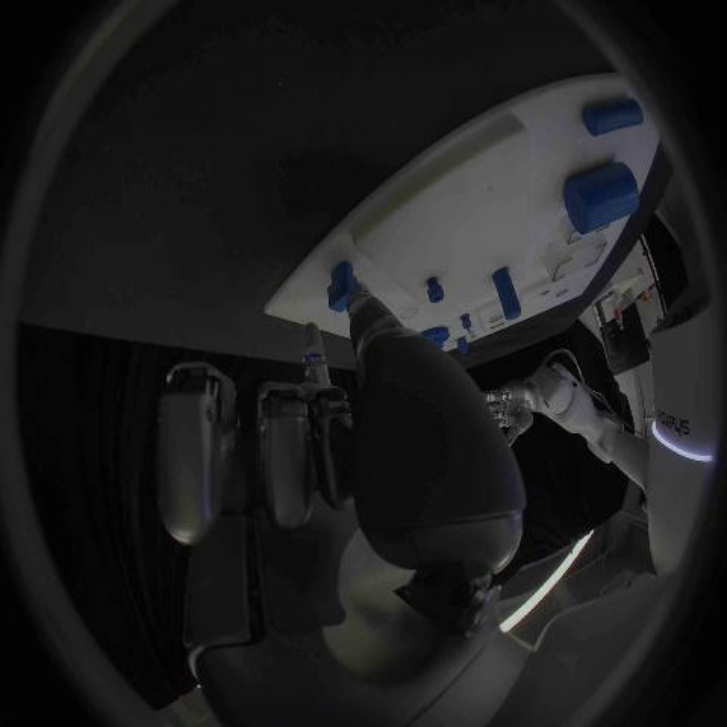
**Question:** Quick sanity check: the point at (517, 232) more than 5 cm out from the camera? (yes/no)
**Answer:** yes

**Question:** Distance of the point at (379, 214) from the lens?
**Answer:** Approximately 10.3 cm.

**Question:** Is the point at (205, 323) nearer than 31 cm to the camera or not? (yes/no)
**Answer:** yes

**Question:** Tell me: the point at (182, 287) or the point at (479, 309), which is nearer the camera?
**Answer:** The point at (182, 287) is in front.

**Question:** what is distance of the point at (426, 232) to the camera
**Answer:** I'd estimate 11.2 cm.

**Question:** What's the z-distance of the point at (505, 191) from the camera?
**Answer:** Estimated at 8.3 cm.

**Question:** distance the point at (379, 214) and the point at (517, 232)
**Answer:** It comes to 10.8 cm.

